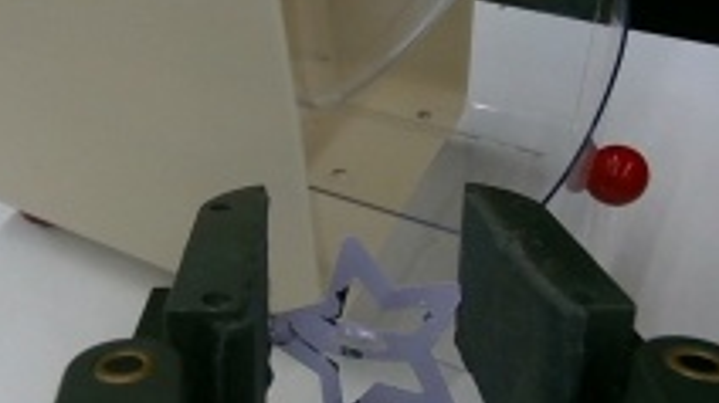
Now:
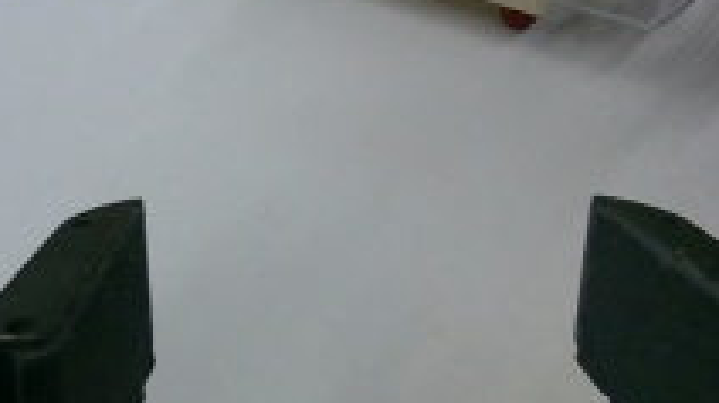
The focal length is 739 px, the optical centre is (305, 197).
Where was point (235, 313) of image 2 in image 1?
out of view
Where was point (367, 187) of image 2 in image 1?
out of view
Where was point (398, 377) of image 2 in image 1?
out of view
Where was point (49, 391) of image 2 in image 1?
on the gripper
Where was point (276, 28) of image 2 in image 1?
[10, 332]
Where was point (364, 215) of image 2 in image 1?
out of view
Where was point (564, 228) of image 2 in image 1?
out of view
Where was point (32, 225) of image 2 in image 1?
out of view
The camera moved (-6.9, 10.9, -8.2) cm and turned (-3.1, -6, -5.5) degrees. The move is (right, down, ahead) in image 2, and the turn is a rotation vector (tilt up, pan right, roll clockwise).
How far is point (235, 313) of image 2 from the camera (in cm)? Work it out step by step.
Same point in image 1: out of view, so can't triangulate
Depth ≈ 25.5 cm
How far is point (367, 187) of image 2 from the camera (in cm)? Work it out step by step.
Same point in image 1: out of view, so can't triangulate
Depth ≈ 28.8 cm
